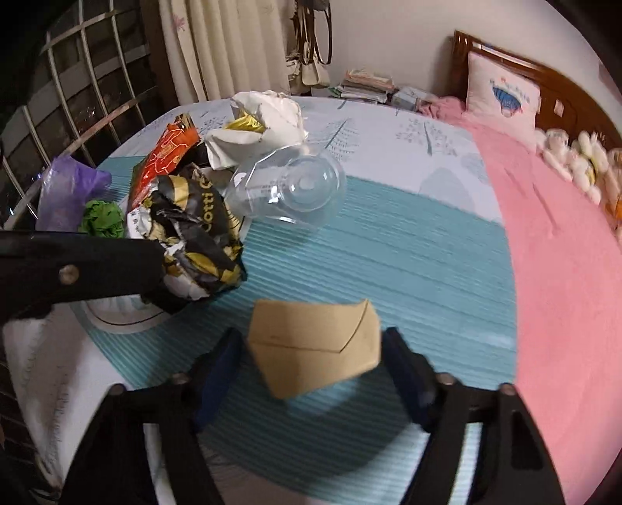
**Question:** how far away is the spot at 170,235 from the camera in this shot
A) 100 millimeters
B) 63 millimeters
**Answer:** A

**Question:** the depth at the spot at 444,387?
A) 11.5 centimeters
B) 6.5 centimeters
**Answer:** B

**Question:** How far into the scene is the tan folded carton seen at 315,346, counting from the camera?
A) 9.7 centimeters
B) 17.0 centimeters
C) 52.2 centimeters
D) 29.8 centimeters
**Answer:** A

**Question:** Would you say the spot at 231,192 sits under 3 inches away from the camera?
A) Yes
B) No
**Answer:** B

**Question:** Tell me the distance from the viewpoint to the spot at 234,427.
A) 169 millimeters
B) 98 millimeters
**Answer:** B

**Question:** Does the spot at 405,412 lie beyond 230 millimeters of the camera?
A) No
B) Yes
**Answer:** A

